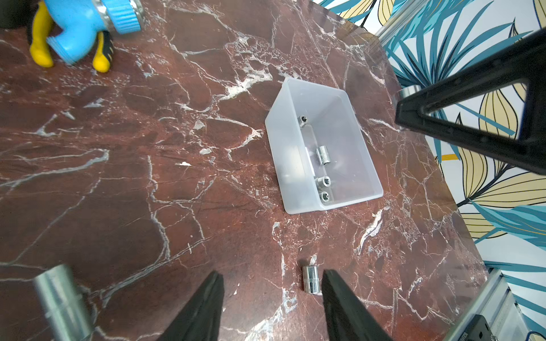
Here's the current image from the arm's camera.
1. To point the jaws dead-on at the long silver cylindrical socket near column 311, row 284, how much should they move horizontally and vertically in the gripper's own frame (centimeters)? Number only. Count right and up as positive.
(4.4, -11.4)
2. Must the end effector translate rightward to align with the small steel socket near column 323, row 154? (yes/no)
Yes.
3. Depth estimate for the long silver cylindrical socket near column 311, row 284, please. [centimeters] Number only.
21.1
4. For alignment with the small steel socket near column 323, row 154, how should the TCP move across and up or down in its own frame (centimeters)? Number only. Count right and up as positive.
(7.7, -2.3)
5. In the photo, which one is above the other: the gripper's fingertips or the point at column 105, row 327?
The gripper's fingertips.
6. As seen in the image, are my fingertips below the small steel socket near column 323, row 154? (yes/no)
Yes.
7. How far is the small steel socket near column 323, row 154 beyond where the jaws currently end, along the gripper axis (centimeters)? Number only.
20.6
